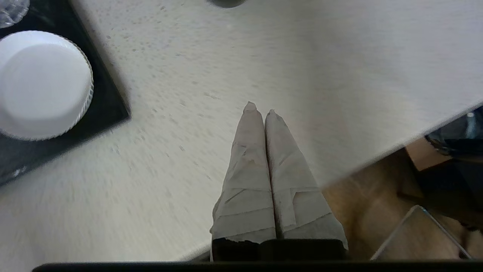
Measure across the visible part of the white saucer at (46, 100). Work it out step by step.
True span ≈ 9.8 cm
Endpoints: (46, 32), (46, 138)
Apparent span = 138 - 32 = 106 px
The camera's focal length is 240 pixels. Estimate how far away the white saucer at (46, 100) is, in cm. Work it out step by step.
Distance = focal length × true span / apparent span = 240 × 9.8 / 106 = 22.2 cm
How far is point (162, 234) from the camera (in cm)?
24.4
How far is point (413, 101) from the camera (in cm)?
27.7
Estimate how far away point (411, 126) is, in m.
0.28
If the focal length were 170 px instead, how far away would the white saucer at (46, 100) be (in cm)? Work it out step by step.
Distance = focal length × true span / apparent span = 170 × 9.8 / 106 = 15.7 cm
